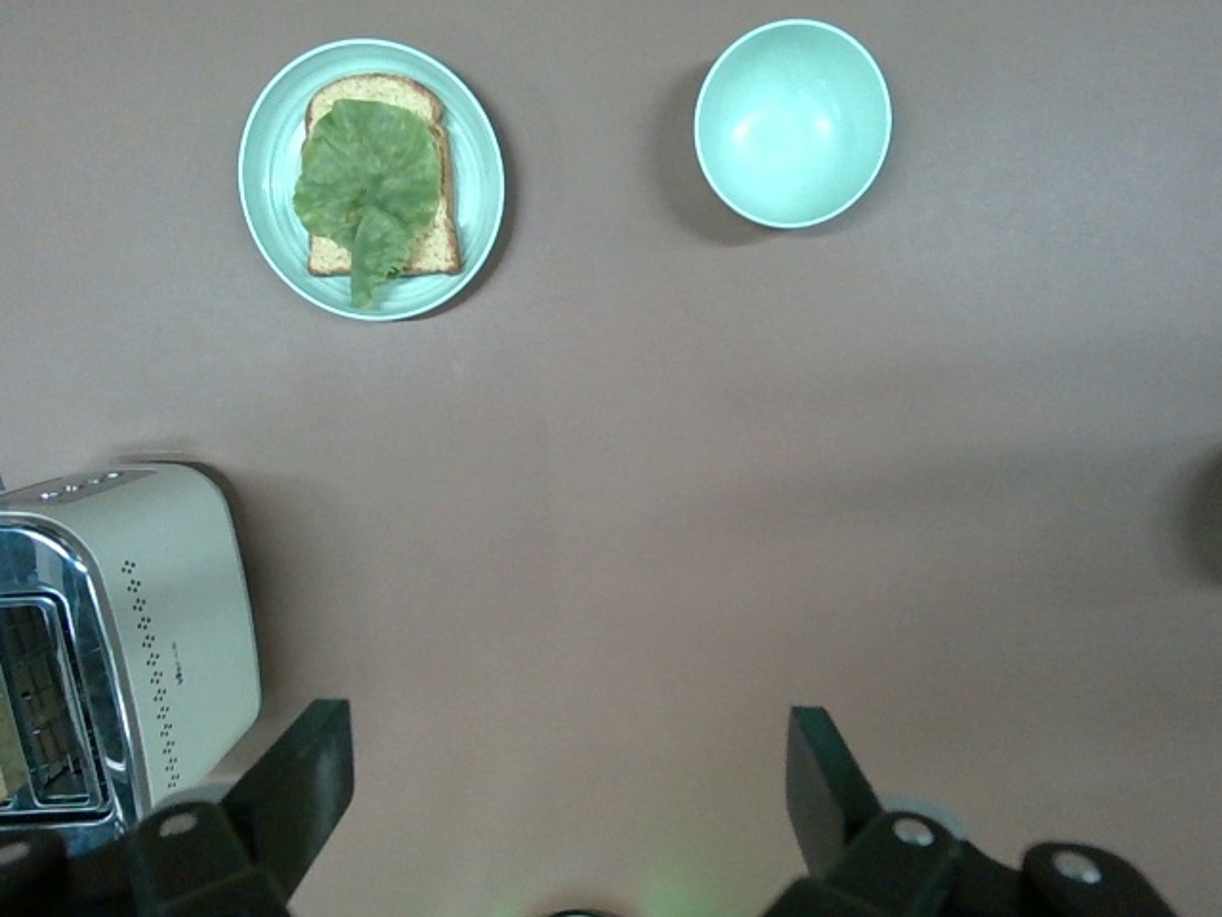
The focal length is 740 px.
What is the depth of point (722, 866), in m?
0.69
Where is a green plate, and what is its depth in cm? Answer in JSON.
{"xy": [270, 157], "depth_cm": 55.6}
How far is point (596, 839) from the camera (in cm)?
68.3
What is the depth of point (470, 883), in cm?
69.6
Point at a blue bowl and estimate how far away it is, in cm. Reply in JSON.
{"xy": [795, 104], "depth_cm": 54.3}
